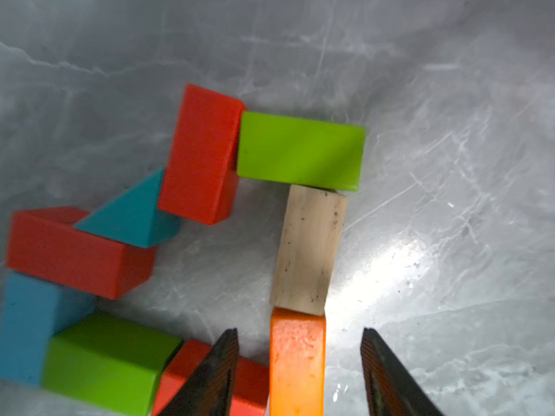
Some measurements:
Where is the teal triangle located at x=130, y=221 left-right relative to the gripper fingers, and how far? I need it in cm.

left by 8.9

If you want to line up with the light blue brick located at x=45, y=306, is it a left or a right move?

left

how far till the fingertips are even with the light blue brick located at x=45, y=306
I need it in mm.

24

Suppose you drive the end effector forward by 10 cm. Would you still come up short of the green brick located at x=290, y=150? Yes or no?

no

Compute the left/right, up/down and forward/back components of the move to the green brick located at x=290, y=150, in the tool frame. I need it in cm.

left by 0.8, then up by 6.1, then forward by 4.8

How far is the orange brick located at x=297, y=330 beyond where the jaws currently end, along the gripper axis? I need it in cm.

1.9

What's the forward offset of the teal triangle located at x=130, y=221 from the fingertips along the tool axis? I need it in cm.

3.9

